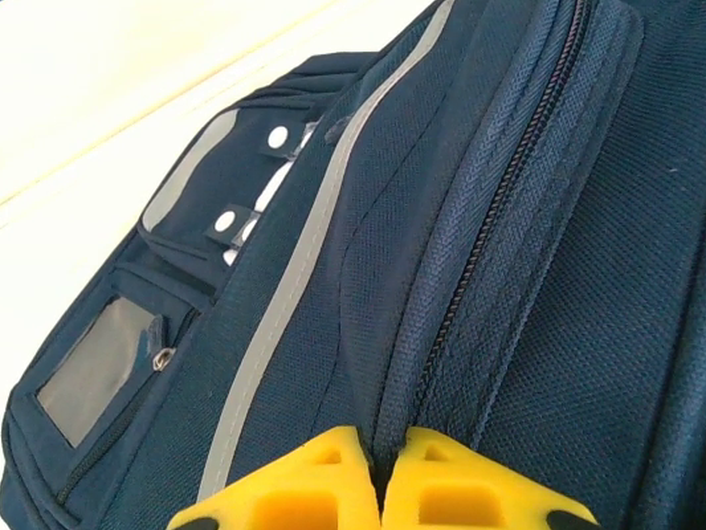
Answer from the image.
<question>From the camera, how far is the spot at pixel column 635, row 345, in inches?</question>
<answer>about 3.3 inches</answer>
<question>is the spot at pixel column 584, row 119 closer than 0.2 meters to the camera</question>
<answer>yep</answer>
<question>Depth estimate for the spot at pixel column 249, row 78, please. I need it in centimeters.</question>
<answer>about 46.1 centimeters</answer>
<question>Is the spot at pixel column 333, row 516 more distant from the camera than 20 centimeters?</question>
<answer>nope</answer>
